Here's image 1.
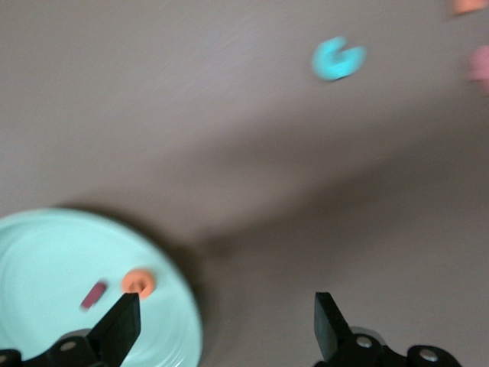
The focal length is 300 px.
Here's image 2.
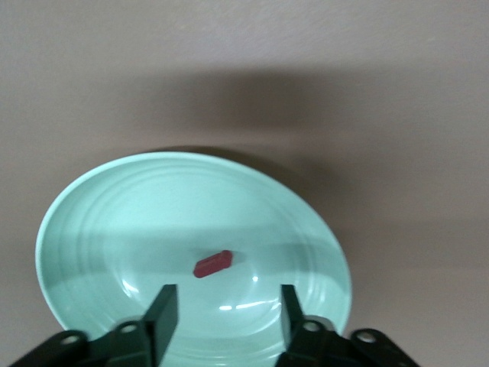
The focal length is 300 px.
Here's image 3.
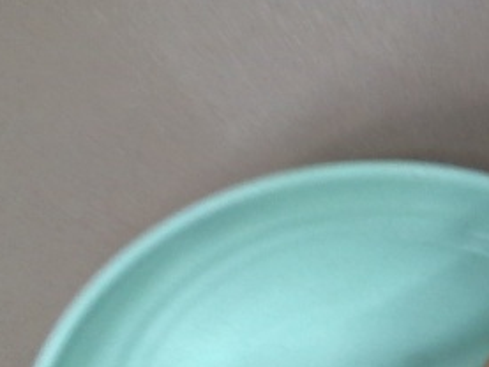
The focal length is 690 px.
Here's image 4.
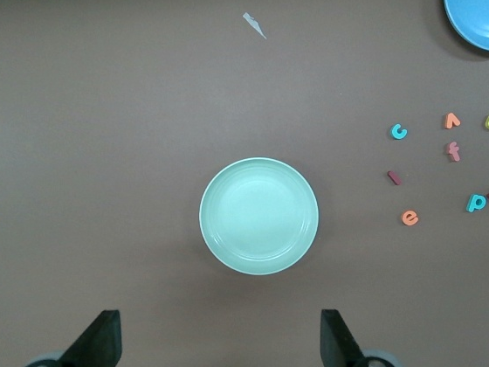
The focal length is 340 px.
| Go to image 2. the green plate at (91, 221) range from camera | 18 cm |
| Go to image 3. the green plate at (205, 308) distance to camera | 18 cm |
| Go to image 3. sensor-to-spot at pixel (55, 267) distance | 20 cm |
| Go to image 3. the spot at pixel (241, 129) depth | 19 cm |
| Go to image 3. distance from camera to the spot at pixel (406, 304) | 17 cm |
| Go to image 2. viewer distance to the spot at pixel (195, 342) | 23 cm |
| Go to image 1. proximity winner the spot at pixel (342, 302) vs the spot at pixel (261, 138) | the spot at pixel (261, 138) |
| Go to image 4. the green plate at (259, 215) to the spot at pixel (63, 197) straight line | 34 cm |
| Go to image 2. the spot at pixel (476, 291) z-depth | 20 cm |
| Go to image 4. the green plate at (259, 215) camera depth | 58 cm |
